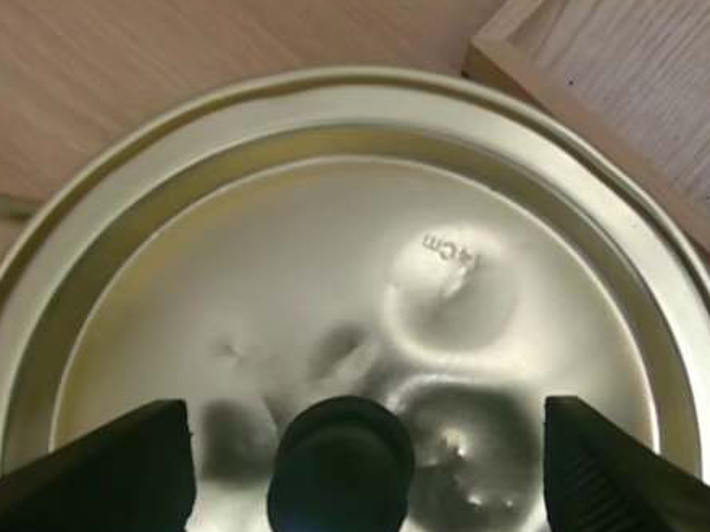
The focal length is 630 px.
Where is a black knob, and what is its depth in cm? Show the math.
Pixel: (339, 482)
Opposite edges: (274, 470), (406, 497)
Size in the image = √((406 - 274)² + (497 - 470)²) = 135 px
True size ≈ 2.3 cm
Distance = focal length · true size / size in the image = 630 · 2.3 / 135 = 10.7 cm
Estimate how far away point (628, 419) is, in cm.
13.6
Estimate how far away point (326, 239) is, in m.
0.14
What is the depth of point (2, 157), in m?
0.21
